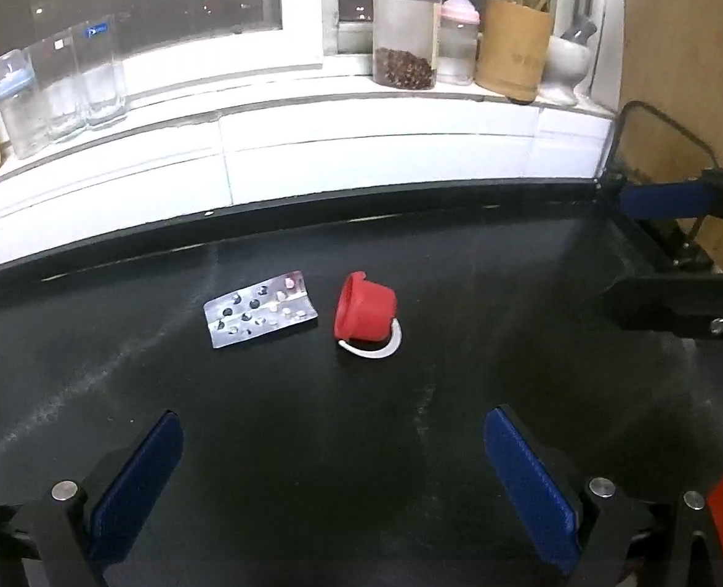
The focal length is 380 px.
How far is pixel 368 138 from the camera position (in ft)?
1.454

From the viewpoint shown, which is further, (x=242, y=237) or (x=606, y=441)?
(x=242, y=237)

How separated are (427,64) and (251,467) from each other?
472mm

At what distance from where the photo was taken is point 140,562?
19.4cm

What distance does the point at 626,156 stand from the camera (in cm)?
50.8

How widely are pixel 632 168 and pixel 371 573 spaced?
0.688 metres

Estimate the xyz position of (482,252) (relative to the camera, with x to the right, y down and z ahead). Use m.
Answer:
(0.158, -0.053, 0.472)

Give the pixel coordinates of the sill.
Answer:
(266, 88)

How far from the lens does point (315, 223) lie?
0.493 meters

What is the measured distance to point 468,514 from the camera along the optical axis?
0.812 ft

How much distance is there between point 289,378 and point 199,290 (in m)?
0.160

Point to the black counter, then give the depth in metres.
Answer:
(329,521), 0.241 metres

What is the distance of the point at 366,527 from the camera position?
0.239 m

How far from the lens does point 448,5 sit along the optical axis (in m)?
0.383

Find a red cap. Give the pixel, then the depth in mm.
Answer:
(364, 315), 323 mm

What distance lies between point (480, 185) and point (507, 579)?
0.492m

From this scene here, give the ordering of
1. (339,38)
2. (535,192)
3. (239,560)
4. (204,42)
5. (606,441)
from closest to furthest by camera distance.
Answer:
1. (239,560)
2. (606,441)
3. (204,42)
4. (339,38)
5. (535,192)

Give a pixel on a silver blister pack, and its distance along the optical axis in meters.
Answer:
(261,309), 0.378 meters

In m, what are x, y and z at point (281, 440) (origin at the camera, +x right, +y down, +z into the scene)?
(-0.064, 0.120, 0.286)

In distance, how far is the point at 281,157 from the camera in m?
0.430

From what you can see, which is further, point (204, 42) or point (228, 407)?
point (204, 42)
